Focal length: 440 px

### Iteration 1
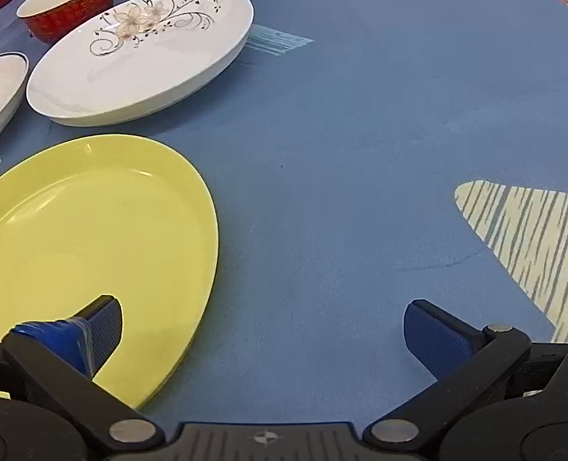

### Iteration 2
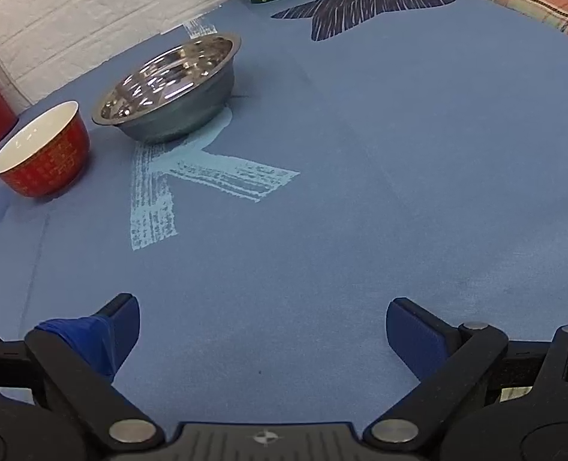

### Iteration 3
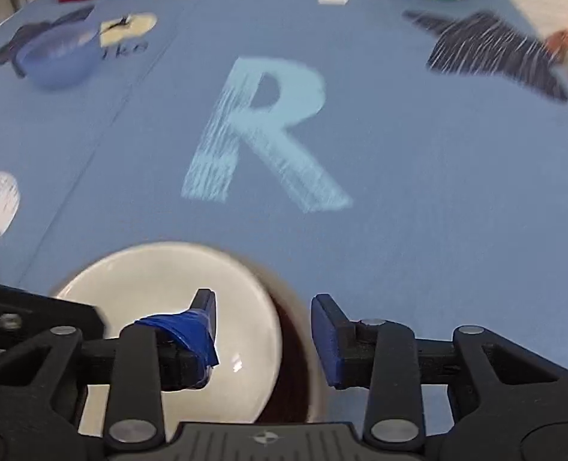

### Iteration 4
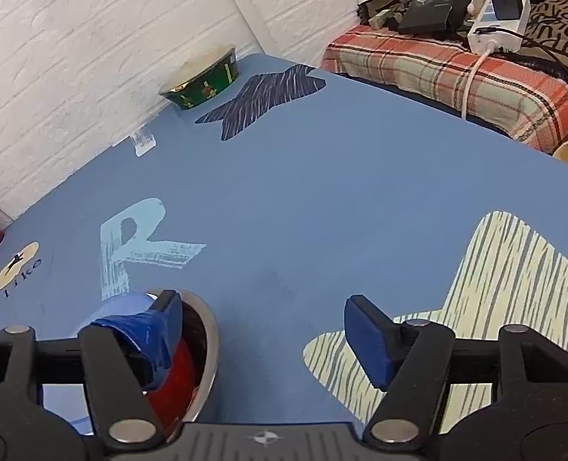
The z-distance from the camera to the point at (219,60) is 72cm.
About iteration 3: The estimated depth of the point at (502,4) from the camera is 54cm.
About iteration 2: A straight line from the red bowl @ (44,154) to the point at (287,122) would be 21cm long.
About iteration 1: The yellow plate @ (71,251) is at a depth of 22cm.
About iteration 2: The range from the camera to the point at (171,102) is 31cm.
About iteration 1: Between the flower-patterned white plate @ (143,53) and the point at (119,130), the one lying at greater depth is the flower-patterned white plate @ (143,53).
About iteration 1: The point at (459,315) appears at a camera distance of 17cm.
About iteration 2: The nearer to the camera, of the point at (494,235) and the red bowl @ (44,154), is the point at (494,235).
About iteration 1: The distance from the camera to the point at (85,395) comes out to 7cm.
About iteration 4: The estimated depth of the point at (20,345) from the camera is 8cm.
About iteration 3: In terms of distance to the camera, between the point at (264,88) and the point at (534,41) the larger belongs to the point at (534,41).
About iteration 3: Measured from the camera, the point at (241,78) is 41cm away.
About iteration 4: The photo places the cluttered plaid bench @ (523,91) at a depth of 47cm.
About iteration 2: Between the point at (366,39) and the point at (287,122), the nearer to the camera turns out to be the point at (287,122).
